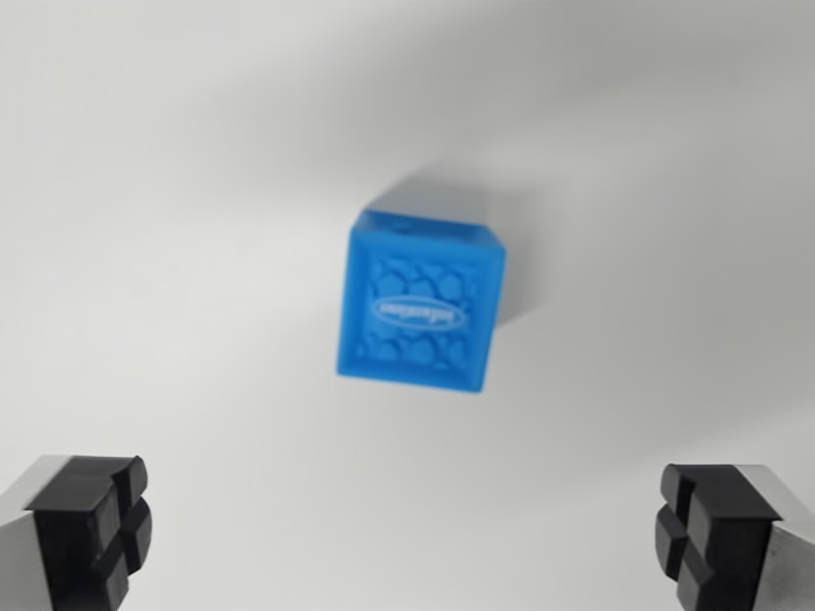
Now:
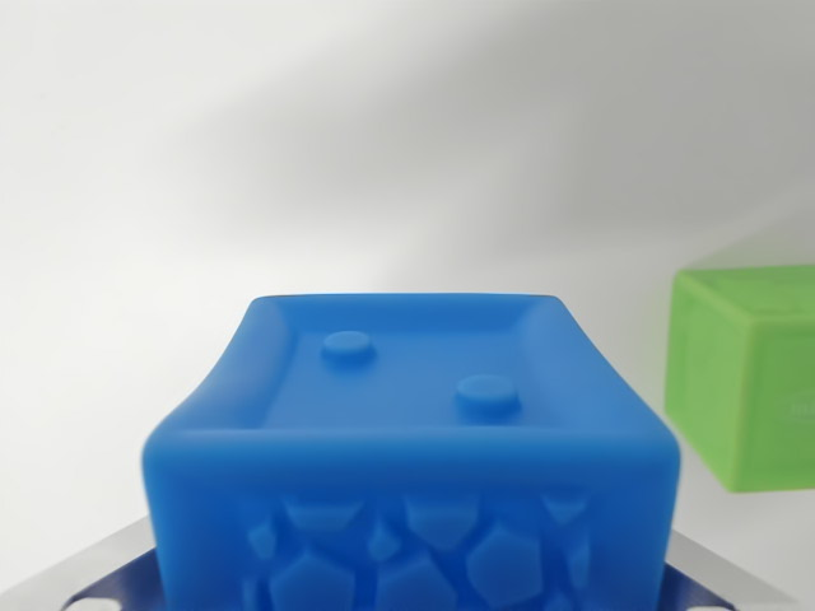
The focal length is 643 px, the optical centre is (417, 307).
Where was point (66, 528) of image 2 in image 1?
[355, 520]
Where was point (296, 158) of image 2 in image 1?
[601, 228]
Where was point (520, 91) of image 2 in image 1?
[790, 184]
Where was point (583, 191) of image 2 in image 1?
out of view
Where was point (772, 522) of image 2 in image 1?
out of view
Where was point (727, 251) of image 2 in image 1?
out of view
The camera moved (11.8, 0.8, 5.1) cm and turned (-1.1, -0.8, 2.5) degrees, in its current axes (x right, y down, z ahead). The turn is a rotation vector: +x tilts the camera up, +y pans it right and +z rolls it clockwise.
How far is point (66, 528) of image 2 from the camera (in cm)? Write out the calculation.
In image 1: (355, 520)
Lens distortion: small
With the camera's turn undone = (355, 520) rotated by (1.1, 0.8, -2.5) degrees = (373, 508)
Parallax in x = 373 - 66 = 307 px
Pixels from centre = 373 - 417 = -44 px
Depth = (focal length · move right - pixels from centre · move ahead) / parallax = (643 · 11.8 - (-44) · 5.1) / 307 = (7587.4 - (-224.4)) / 307 = 7811.8 / 307 = 25.4 cm
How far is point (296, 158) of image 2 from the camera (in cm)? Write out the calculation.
In image 1: (601, 228)
Lens distortion: small
With the camera's turn undone = (601, 228) rotated by (1.1, 0.8, -2.5) degrees = (607, 207)
Parallax in x = 607 - 296 = 311 px
Pixels from centre = 607 - 417 = 190 px
Depth = (focal length · move right - pixels from centre · move ahead) / parallax = (643 · 11.8 - 190 · 5.1) / 311 = (7587.4 - 969) / 311 = 6618.4 / 311 = 21.3 cm
